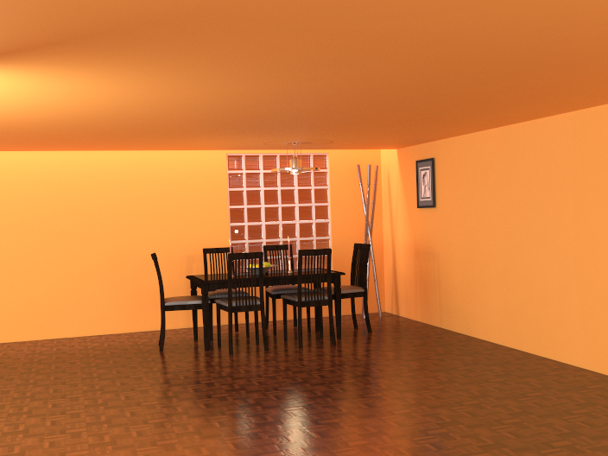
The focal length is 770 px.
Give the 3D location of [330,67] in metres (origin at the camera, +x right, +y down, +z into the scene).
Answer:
(0.11, -0.68, 3.28)

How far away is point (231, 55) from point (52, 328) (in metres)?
5.00

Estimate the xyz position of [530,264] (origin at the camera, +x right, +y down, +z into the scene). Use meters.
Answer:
(1.67, 0.27, 5.57)

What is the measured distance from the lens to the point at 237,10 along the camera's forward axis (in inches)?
91.7

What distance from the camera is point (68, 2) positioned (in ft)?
7.20

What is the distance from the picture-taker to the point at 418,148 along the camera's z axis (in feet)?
24.0

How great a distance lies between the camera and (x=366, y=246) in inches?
271

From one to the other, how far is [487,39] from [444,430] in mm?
1942

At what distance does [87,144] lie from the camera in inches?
250

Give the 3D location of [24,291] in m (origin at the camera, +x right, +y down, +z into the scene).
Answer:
(-2.57, 0.59, 7.17)

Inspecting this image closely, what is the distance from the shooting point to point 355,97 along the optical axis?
13.6ft

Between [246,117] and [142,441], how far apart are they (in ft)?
6.88

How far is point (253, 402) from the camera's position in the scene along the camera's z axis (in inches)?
176

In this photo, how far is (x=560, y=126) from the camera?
5.18 meters

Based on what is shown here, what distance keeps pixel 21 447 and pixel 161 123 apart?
2.21 m

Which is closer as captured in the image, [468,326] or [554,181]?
[554,181]

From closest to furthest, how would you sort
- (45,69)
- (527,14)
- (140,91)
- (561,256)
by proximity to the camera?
(527,14) → (45,69) → (140,91) → (561,256)

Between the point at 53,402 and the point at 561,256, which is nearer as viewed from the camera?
the point at 53,402

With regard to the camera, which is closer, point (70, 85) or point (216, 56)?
point (216, 56)

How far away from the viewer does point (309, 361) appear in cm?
565

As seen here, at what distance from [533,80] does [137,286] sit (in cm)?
479

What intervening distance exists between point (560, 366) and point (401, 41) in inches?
124

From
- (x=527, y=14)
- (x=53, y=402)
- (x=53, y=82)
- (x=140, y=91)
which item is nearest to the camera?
(x=527, y=14)
